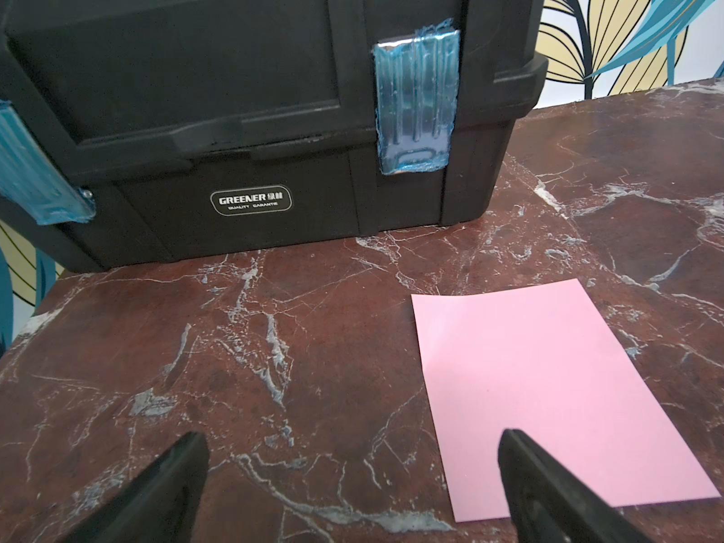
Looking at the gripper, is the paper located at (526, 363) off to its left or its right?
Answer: right
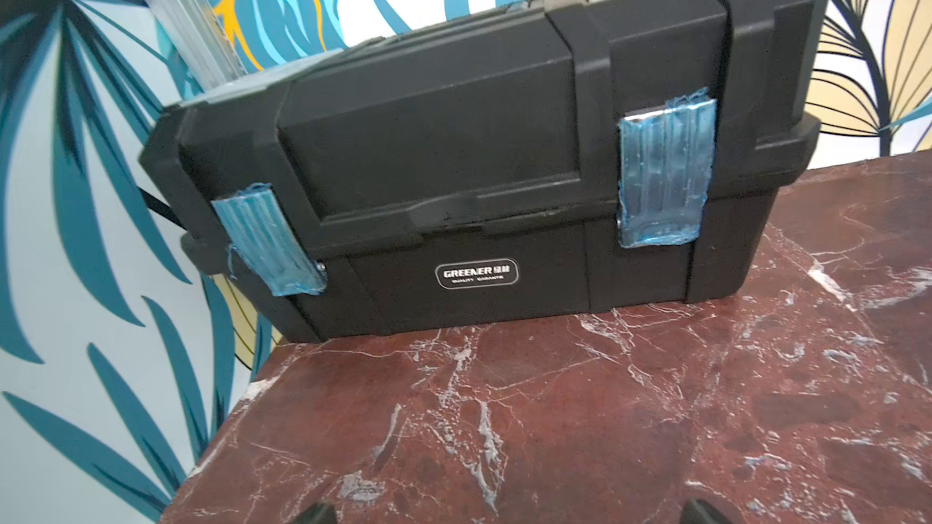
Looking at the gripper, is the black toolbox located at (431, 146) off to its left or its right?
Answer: left
